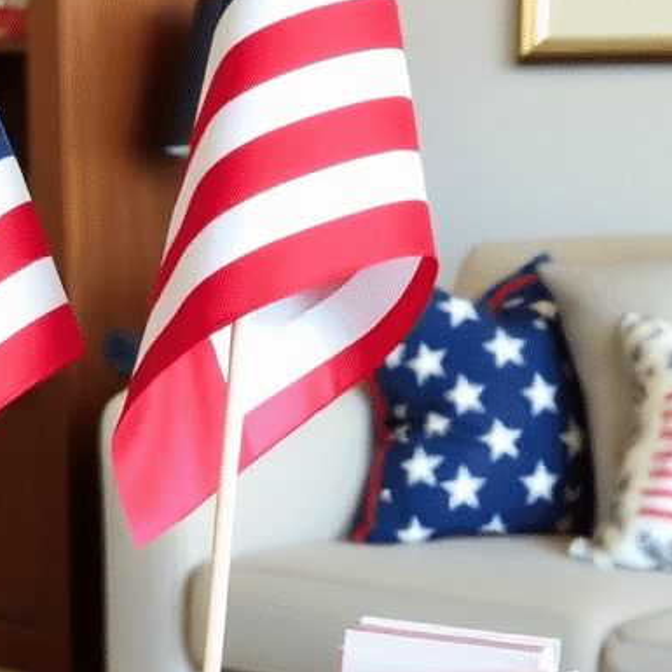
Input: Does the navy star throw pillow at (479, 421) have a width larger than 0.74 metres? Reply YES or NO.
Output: NO
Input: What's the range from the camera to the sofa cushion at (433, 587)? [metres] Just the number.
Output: 4.305
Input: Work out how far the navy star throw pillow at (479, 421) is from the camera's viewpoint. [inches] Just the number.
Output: 181.1
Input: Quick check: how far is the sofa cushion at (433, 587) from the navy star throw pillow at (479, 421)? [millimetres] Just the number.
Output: 374
